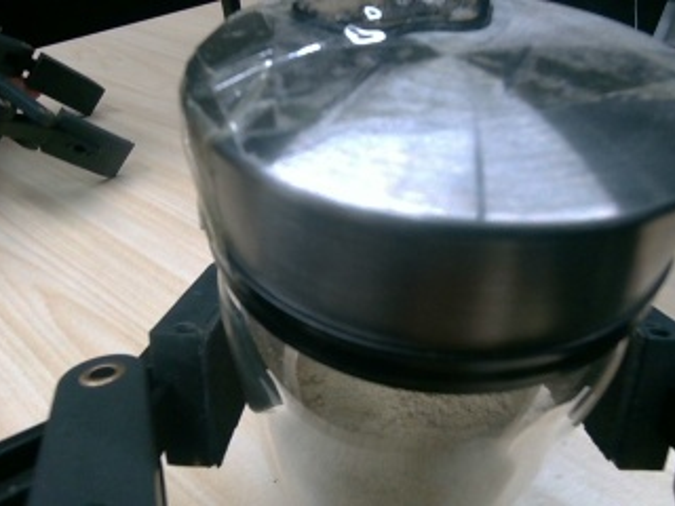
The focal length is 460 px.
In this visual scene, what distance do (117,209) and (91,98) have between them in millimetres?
119

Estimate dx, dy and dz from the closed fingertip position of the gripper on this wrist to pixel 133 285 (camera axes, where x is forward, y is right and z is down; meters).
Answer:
(0.083, -0.098, 0.007)

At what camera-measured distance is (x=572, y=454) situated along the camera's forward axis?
10.4 cm

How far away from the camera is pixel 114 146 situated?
24.2cm

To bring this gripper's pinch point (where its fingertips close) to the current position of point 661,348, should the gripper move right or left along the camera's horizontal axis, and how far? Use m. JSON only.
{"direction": "right", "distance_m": 0.035}

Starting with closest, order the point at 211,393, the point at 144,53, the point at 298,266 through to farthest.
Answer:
the point at 298,266
the point at 211,393
the point at 144,53

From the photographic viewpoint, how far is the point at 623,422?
0.072m

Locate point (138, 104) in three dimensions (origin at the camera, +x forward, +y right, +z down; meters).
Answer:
(0.325, -0.139, -0.104)

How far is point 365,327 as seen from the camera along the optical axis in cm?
5.1

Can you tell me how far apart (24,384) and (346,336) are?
157 millimetres

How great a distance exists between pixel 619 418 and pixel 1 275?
0.750 feet

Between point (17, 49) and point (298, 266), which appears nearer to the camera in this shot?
point (298, 266)

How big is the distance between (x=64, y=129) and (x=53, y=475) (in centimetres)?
21.3

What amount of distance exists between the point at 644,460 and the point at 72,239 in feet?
0.751

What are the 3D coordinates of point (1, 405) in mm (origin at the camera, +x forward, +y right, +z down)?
(155, -110, 50)

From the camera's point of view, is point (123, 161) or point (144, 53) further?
point (144, 53)

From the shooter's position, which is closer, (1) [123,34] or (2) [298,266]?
(2) [298,266]

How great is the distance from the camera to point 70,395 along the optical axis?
0.063 m

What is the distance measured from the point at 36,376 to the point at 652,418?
18.1 centimetres

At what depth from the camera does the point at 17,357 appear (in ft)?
0.555

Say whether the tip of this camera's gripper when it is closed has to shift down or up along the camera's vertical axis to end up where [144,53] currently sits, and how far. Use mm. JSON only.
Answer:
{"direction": "up", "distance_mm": 180}

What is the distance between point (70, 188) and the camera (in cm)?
24.8

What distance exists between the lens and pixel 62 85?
0.964ft

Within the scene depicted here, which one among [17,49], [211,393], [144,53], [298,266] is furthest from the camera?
[144,53]

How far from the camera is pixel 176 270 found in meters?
0.200

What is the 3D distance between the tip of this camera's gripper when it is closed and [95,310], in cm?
13.2

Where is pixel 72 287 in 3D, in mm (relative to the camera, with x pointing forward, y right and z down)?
(194, -109, 14)
